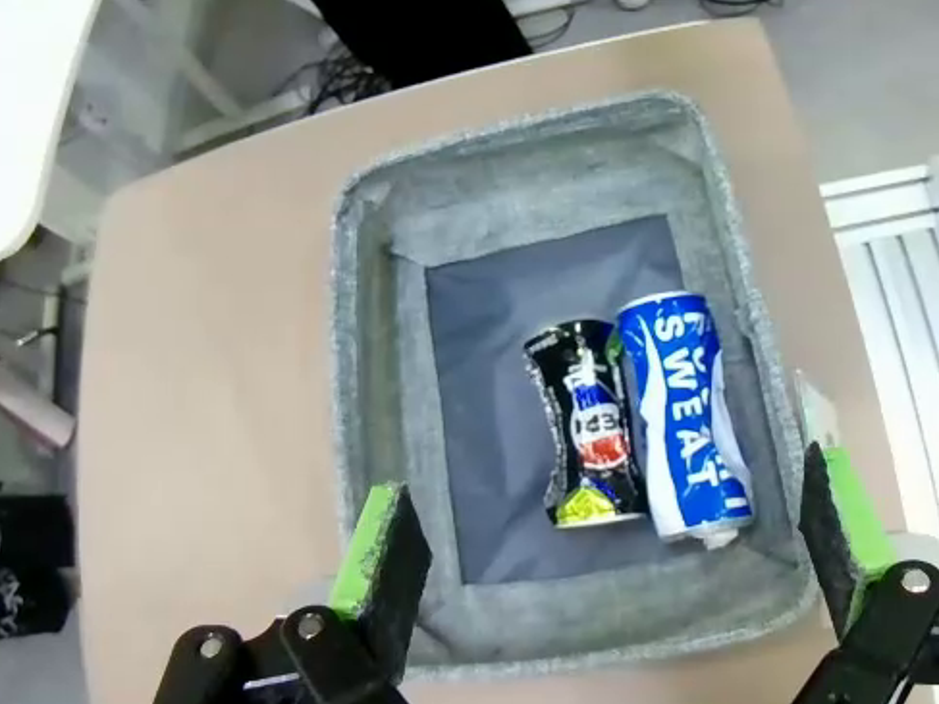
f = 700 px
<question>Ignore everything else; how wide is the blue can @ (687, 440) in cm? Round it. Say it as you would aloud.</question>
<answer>four centimetres</answer>
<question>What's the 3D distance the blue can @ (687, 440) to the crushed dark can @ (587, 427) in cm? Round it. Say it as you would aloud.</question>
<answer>five centimetres</answer>
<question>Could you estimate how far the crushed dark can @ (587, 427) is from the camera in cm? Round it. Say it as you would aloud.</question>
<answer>thirty-five centimetres</answer>
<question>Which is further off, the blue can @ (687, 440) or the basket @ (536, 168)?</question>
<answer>the basket</answer>
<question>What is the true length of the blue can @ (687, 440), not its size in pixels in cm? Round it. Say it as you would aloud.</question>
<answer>thirteen centimetres</answer>
